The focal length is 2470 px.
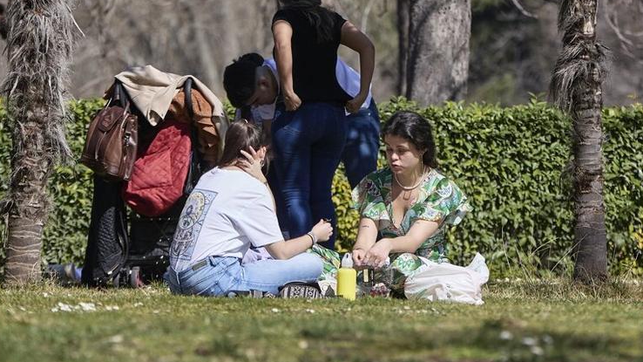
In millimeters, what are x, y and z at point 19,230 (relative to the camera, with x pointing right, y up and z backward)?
(-2075, -341, -16998)

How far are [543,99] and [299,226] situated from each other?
8039mm

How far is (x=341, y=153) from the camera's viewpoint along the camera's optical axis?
652 inches

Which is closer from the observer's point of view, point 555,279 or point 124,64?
point 555,279

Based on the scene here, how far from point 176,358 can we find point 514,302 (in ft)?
20.3

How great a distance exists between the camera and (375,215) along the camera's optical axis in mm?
15414

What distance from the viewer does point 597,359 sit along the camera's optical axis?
30.7 ft

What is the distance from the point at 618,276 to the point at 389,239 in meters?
6.61

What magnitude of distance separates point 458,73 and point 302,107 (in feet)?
30.0

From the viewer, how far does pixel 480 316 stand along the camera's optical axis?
12.2m

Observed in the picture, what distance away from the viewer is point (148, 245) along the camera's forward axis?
17920mm

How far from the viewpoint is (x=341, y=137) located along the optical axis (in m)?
16.4

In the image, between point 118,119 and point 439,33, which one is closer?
point 118,119

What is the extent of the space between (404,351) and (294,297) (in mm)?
5031

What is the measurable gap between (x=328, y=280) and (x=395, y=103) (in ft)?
21.8

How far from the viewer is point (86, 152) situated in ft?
55.3

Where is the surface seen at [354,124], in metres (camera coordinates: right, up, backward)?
(0.23, 0.40, -17.47)

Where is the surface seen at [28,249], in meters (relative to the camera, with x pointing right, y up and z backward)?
(-2.03, -0.48, -17.09)

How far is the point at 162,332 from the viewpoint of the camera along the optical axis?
10373 mm

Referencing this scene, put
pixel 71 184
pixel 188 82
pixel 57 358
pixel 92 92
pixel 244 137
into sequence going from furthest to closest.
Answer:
pixel 92 92, pixel 71 184, pixel 188 82, pixel 244 137, pixel 57 358

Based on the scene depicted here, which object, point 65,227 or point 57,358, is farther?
point 65,227

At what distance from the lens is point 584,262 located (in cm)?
1667

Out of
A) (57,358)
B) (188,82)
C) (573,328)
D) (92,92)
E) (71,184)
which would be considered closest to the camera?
(57,358)
